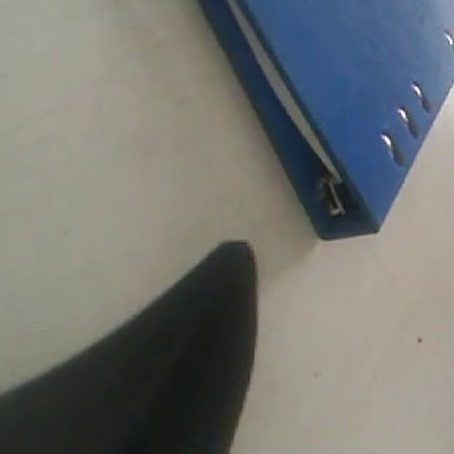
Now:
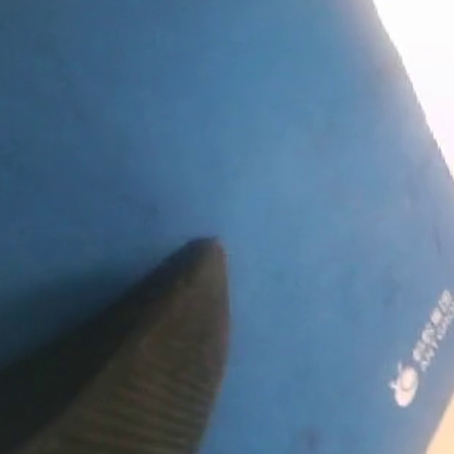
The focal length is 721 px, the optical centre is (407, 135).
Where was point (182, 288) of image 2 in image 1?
on the gripper
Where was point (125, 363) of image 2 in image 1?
on the gripper
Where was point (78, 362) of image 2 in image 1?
on the gripper
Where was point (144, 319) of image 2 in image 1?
on the gripper
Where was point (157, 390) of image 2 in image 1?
on the gripper
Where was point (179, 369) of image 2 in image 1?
on the gripper
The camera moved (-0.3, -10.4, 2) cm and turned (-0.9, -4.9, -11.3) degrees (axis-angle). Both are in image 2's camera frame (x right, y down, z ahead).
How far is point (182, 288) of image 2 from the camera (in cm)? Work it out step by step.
Match in image 1: it moves with the camera, so can't triangulate
Depth ≈ 11.4 cm
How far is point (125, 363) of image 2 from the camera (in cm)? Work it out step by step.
Match in image 1: it moves with the camera, so can't triangulate
Depth ≈ 9.0 cm
